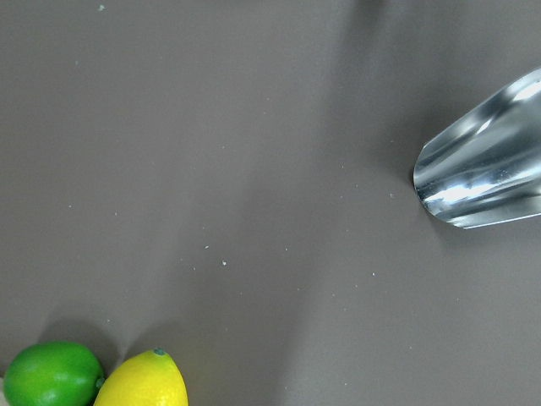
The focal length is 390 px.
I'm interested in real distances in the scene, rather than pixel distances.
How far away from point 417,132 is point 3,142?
354 mm

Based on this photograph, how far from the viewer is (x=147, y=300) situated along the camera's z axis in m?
0.324

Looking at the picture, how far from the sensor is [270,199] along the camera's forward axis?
319 millimetres

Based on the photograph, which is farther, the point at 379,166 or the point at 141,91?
the point at 141,91

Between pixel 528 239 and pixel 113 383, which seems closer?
pixel 113 383

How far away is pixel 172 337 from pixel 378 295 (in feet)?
0.558

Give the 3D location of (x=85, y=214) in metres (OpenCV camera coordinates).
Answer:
(-0.158, 0.011, 0.333)

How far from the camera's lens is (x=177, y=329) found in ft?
1.050

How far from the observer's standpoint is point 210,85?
0.330 metres

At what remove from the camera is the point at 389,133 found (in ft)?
1.031

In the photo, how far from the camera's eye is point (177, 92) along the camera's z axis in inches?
13.08

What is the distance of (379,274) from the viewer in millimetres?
308

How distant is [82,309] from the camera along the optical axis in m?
0.329

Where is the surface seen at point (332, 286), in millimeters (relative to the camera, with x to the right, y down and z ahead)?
(49, 67, 311)

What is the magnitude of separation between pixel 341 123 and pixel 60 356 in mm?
282

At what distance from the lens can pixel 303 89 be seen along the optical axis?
0.323m

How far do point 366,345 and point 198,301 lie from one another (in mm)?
138

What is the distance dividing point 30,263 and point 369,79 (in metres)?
0.326

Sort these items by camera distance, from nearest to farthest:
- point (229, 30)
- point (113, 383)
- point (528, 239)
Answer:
point (113, 383)
point (528, 239)
point (229, 30)

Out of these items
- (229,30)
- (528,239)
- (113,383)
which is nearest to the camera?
(113,383)

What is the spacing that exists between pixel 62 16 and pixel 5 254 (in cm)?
21.5

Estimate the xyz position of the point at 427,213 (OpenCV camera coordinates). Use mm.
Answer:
(122, 9, 307)
